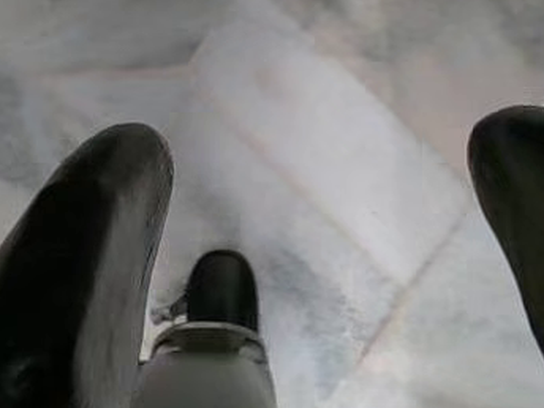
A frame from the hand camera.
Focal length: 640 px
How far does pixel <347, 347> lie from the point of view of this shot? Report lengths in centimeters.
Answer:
65 cm
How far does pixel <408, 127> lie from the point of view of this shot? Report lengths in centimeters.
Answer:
64 cm
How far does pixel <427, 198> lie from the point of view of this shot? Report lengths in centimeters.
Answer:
65 cm
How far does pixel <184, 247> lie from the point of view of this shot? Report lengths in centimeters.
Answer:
65 cm
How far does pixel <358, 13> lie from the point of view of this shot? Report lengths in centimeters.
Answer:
64 cm
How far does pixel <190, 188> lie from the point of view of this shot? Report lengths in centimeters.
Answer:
64 cm
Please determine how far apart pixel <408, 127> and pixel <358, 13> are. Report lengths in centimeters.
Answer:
13 cm
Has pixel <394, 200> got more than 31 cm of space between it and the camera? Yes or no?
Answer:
yes
